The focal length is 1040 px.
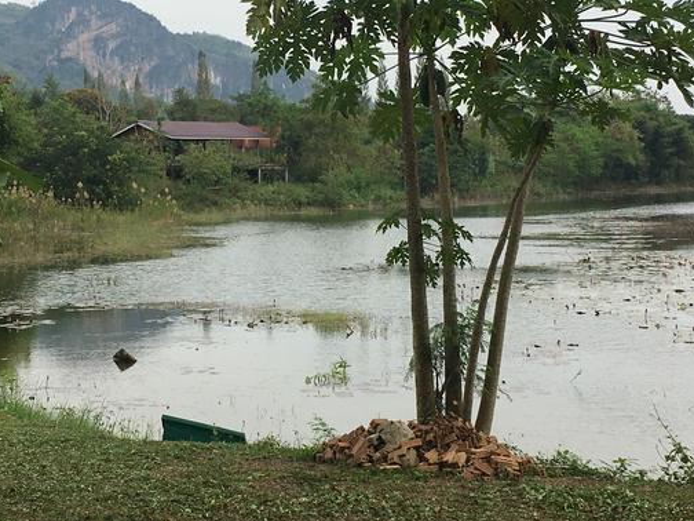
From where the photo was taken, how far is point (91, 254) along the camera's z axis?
25399 millimetres

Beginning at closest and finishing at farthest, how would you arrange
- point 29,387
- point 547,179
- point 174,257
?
point 29,387 < point 174,257 < point 547,179

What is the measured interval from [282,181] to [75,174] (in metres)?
17.7

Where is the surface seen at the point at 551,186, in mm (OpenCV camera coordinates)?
(11320, -4178, 58335)

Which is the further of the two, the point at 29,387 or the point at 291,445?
the point at 29,387

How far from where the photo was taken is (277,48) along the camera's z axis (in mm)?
6049

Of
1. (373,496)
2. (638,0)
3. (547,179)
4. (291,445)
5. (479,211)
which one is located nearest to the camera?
(373,496)

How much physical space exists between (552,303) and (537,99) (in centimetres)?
1131

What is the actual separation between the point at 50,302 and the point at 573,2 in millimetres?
13175

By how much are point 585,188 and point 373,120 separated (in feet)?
183

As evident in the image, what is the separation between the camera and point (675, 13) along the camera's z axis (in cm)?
576

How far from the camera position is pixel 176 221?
3773 centimetres

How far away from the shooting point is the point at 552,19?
554cm

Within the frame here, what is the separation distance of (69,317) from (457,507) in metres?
11.8

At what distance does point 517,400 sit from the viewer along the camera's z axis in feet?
33.4

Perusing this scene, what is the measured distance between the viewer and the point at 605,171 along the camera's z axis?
62.7 meters

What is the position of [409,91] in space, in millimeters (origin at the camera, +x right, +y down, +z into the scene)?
(366, -1006, 6133)

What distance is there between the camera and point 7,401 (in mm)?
9273

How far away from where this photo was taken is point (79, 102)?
5287 cm

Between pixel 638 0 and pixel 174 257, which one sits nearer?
pixel 638 0

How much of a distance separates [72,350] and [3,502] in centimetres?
858

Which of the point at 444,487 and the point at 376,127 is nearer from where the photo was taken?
the point at 444,487

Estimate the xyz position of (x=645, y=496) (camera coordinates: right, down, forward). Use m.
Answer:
(1.38, 1.09, 4.98)
